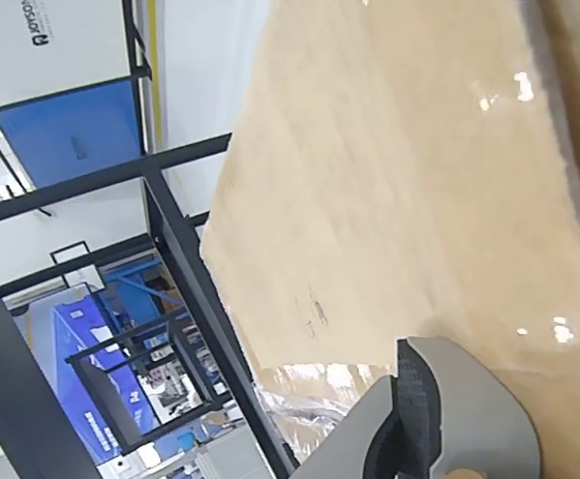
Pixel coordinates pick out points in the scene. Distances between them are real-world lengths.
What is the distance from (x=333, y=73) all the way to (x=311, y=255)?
0.063m

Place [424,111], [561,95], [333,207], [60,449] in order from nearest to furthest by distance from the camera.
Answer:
[561,95]
[424,111]
[333,207]
[60,449]

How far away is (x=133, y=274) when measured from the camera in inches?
142.41

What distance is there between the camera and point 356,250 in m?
0.130

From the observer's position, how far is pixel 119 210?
153.28 inches

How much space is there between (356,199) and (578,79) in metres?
0.064

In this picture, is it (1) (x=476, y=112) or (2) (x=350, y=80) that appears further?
(2) (x=350, y=80)

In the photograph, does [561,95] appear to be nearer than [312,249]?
Yes

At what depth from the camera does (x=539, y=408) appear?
0.258 feet

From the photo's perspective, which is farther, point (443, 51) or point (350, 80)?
point (350, 80)

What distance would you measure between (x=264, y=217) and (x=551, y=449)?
13.5cm

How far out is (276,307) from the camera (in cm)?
22.8

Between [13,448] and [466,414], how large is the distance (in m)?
0.792

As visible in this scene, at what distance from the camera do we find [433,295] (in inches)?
3.95

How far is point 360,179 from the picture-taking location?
0.377 feet

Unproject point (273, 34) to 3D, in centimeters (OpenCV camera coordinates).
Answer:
(-0.4, -4.7, 13.2)

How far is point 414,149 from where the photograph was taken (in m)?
0.091

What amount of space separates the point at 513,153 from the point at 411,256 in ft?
0.126

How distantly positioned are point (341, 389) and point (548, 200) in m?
0.132

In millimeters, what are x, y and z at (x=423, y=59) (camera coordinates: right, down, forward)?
(20, -27, 81)

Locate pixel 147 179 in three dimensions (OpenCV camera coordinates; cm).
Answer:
(-20.3, -7.6, 82.6)

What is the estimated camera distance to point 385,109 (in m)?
0.096

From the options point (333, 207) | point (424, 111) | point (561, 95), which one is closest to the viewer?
point (561, 95)
